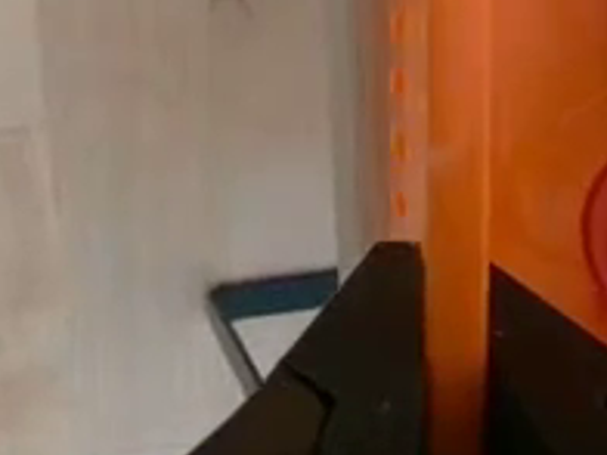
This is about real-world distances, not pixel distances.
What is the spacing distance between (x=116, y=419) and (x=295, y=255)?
0.229ft

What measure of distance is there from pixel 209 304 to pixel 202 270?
1.0cm

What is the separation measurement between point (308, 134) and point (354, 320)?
211 millimetres

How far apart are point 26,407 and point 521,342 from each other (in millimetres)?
235

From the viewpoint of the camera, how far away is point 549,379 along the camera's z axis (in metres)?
0.075

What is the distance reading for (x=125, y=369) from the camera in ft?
0.972

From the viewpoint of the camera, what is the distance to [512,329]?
84mm

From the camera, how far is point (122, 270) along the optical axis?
28.9 centimetres

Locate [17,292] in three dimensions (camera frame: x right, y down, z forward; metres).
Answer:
(-0.079, 0.017, 0.283)

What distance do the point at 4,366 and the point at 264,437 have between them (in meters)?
0.236

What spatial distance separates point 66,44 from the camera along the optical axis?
0.270m

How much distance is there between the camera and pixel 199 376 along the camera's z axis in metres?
0.303

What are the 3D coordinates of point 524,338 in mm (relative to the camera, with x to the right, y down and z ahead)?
(18, 9, 82)

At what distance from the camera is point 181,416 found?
0.304 meters

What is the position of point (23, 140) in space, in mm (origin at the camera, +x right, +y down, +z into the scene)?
(-76, -24, 273)

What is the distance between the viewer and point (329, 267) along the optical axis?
305 mm

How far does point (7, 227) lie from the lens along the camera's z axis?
278 mm

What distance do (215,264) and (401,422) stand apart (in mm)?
230
